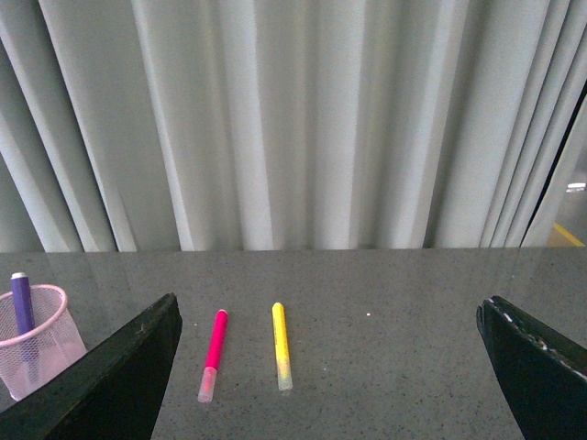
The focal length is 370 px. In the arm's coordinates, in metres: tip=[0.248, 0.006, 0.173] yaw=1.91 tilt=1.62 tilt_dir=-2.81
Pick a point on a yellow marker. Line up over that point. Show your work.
Yellow marker: pixel (282, 343)
Where the gripper would land: below the picture
Error right in the picture ≈ -0.030 m
Error up in the picture ≈ 0.260 m
Picture right, in the arm's axes = (cos(yaw), sin(yaw)) = (cos(1.91), sin(1.91)) = (-0.333, 0.943)
Picture up, in the arm's axes = (-sin(yaw), cos(yaw)) = (-0.943, -0.333)
Move = error right × picture right + error up × picture up = -0.030 × (-0.333, 0.943) + 0.260 × (-0.943, -0.333) = (-0.235, -0.115) m
New position = tip + move = (0.248, 0.006) + (-0.235, -0.115) = (0.013, -0.109) m
Distance to move = √((-0.235)² + (-0.115)²) = 0.262 m
Already lined up (within 0.02 m)? 0.262 ≥ 0.02, so no
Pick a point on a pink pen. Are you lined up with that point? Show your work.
Pink pen: pixel (215, 353)
Where the gripper would land: below the picture
Error right in the picture ≈ -0.111 m
Error up in the picture ≈ 0.243 m
Picture right, in the arm's axes = (cos(yaw), sin(yaw)) = (cos(1.91), sin(1.91)) = (-0.333, 0.943)
Picture up, in the arm's axes = (-sin(yaw), cos(yaw)) = (-0.943, -0.333)
Move = error right × picture right + error up × picture up = -0.111 × (-0.333, 0.943) + 0.243 × (-0.943, -0.333) = (-0.192, -0.186) m
New position = tip + move = (0.248, 0.006) + (-0.192, -0.186) = (0.056, -0.180) m
Distance to move = √((-0.192)² + (-0.186)²) = 0.267 m
Lined up (within 0.02 m)? 0.267 ≥ 0.02, so no
